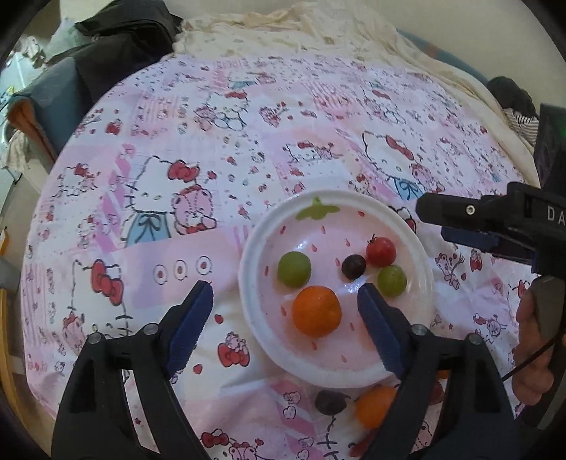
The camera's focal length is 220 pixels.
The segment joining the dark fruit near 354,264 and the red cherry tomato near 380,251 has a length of 3 centimeters.
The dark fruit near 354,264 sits 20 centimeters from the camera.
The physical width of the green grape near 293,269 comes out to 3 centimeters.
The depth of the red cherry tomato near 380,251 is 20 centimeters.
